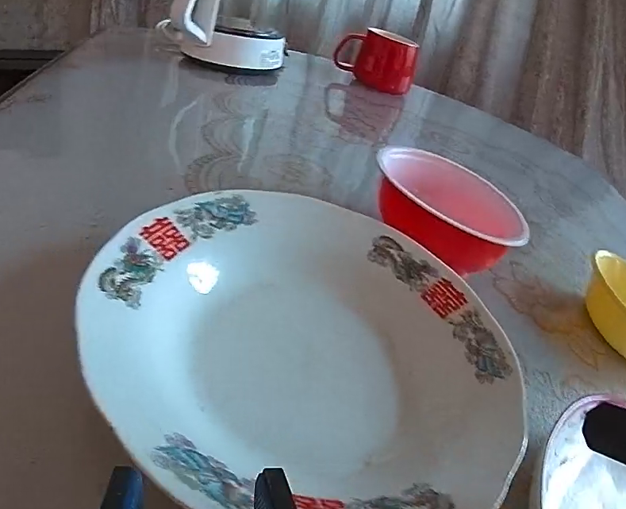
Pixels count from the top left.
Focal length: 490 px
If I drew a straight line from point column 277, row 399 to point column 608, row 411, how long would it be, in cm? Just the number. Answer: 13.5
Is point column 608, row 411 set back farther from the camera than point column 0, row 137? (yes/no) Answer: No
What's the straight distance from point column 539, row 227 over to point column 0, row 137, in cm? Just the number. Answer: 51.5
Given point column 345, row 268 and point column 97, row 318, return the one farther from the camera. Answer: point column 345, row 268
If I'm looking through this camera, how far away is point column 286, row 304, in cm? Just the number. Answer: 24.2
